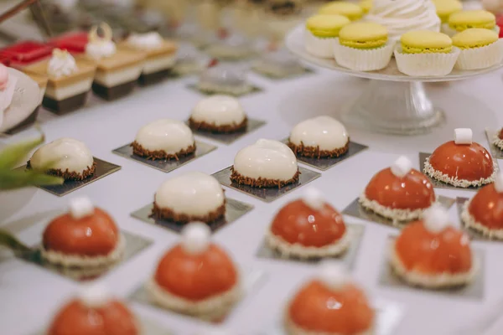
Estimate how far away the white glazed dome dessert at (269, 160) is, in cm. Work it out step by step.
Edges: (230, 173), (299, 172)
Real span ≈ 6.4 cm
Span in the image = √((299 - 230)² + (173 - 172)²) = 69 px
Focal length ≈ 1020 px
Depth = focal length × real span / span in the image = 1020 × 6.4 / 69 = 94.6 cm
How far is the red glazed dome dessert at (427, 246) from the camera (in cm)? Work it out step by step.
Edges: (410, 223), (461, 285)
Real span ≈ 6.4 cm
Span in the image = √((461 - 410)² + (285 - 223)²) = 80 px
Depth = focal length × real span / span in the image = 1020 × 6.4 / 80 = 81.6 cm
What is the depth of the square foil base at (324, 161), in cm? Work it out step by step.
Edges: (283, 142), (368, 147)
Real span ≈ 8.4 cm
Span in the image = √((368 - 283)² + (147 - 142)²) = 85 px
Depth = focal length × real span / span in the image = 1020 × 8.4 / 85 = 100.8 cm
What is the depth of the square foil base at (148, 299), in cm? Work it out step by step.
Edges: (128, 297), (264, 280)
Real span ≈ 11.0 cm
Span in the image = √((264 - 128)² + (297 - 280)²) = 137 px
Depth = focal length × real span / span in the image = 1020 × 11.0 / 137 = 81.9 cm
